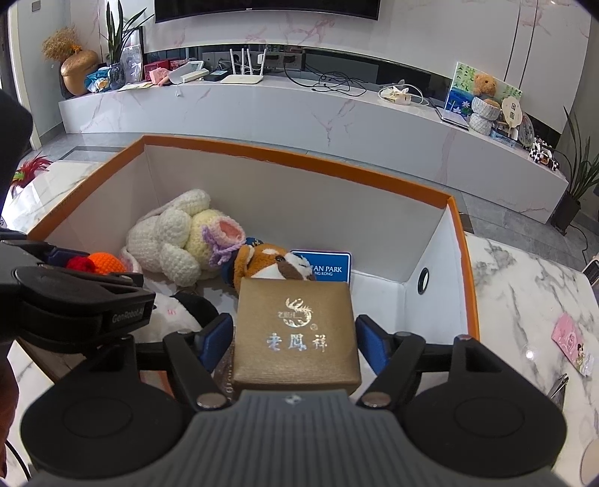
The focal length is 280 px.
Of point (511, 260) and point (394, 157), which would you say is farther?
point (394, 157)

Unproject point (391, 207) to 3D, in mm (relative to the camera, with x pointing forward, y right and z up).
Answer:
(217, 78, 37)

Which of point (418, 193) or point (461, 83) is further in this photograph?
point (461, 83)

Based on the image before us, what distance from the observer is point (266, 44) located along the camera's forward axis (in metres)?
1.17

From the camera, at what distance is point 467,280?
14.1 cm

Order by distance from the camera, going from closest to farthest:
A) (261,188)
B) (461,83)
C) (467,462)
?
(467,462), (261,188), (461,83)

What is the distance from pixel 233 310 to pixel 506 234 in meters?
1.29

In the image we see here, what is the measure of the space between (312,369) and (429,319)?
4.59 inches

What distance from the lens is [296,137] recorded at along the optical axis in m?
1.27

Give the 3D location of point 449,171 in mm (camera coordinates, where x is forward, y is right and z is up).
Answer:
(1161, 736, 388)

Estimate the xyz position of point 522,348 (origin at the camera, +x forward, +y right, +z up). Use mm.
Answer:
(224, 256, -108)

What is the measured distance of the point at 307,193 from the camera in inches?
9.12

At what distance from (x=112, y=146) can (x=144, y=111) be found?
29.9 centimetres

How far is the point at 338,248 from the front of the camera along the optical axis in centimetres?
26.7

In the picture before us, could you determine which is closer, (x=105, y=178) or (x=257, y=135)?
(x=105, y=178)

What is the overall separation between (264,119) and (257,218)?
115.7 cm

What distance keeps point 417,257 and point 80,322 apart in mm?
254

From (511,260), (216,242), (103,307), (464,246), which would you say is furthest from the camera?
(511,260)

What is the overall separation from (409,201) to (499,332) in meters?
0.19

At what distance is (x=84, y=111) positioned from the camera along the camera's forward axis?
4.605 ft

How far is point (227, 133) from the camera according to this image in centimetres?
134.2

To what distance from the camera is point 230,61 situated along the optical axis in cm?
123.6

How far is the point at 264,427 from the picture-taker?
0.155 feet
